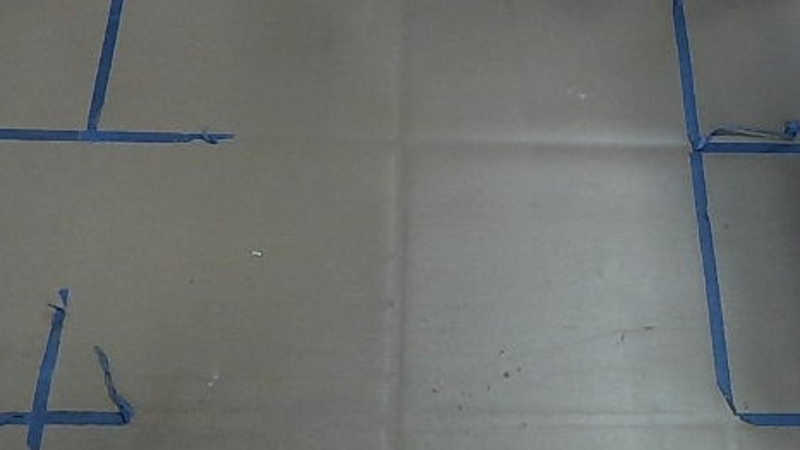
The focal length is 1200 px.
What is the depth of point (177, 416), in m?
0.850
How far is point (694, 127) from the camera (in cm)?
99.3
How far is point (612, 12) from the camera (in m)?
1.048
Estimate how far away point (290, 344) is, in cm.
88.0
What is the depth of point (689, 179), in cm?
97.3
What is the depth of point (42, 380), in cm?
85.6
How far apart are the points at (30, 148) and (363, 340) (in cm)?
31.7
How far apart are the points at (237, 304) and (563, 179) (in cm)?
27.4
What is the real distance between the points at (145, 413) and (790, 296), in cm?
48.7
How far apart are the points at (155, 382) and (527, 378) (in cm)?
26.8
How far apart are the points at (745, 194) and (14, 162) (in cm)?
58.3
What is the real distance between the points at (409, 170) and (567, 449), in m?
0.260
